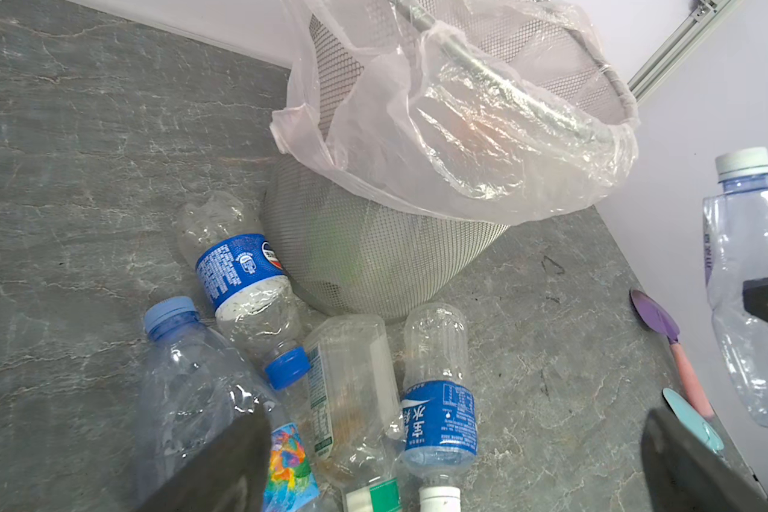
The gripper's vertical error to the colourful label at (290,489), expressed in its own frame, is 17 cm down.
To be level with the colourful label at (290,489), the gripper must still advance 9 cm.
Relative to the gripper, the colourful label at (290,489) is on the left.
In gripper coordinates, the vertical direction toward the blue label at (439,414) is down.
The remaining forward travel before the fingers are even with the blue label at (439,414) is 16 cm.
